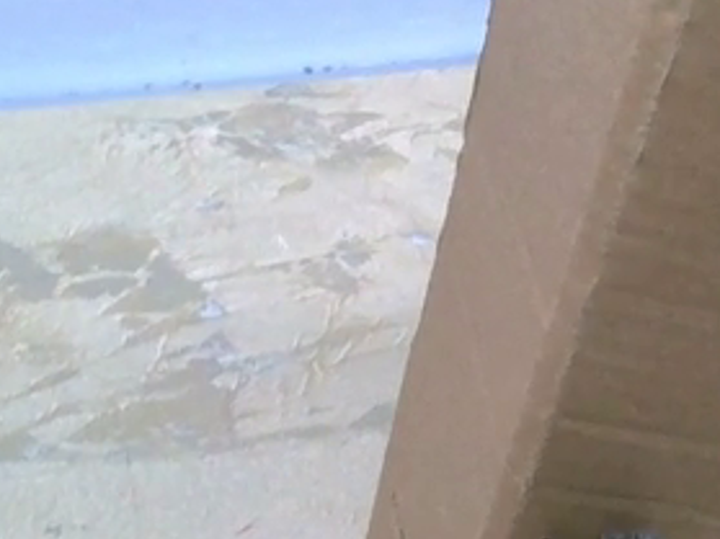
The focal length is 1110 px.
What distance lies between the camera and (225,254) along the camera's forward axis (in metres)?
0.38

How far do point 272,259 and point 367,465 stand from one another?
3.68 inches

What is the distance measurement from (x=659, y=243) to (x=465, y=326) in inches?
2.18

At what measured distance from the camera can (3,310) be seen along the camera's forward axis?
1.151 ft

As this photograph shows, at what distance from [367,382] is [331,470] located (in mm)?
36

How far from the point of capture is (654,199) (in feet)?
0.41

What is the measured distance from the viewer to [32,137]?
0.42m

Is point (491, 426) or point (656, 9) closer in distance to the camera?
point (656, 9)

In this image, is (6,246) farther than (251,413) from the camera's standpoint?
Yes

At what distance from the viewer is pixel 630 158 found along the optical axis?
0.12m

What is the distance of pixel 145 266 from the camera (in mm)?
370

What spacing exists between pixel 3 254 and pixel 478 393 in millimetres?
239

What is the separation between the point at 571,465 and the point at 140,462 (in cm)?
18.6

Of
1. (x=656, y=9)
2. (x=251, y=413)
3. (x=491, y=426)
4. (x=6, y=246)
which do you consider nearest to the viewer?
(x=656, y=9)

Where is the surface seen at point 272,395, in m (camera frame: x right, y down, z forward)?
(-0.023, 0.036, 0.328)

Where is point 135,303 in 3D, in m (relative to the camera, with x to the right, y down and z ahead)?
(-0.063, 0.011, 0.357)

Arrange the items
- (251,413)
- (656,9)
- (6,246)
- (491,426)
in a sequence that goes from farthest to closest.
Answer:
(6,246)
(251,413)
(491,426)
(656,9)

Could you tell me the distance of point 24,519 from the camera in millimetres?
291

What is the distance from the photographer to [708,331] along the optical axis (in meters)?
0.13

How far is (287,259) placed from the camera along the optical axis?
378 millimetres

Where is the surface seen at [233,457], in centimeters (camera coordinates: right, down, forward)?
(-3.2, 5.0, 30.9)
